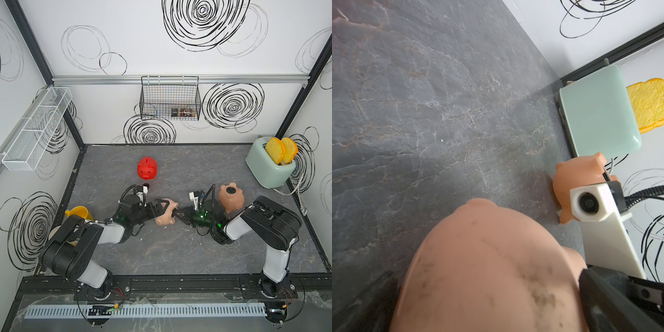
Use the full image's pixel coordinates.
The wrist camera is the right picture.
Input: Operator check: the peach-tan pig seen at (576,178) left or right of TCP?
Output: right
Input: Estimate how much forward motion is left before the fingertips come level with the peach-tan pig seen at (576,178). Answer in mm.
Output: 219 millimeters
